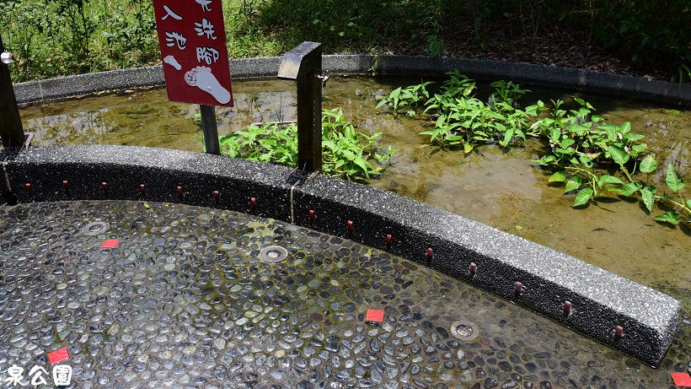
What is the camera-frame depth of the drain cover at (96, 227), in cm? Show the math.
Edges: (82, 232), (108, 224)
Actual size across the line of sight ≈ 14.6 cm
Size in pixels = √((108 − 82)² + (232 − 224)²) = 27 px
Focal length ≈ 600 px
Depth = focal length × actual size / size in pixels = 600 × 14.6 / 27 = 324.4 cm
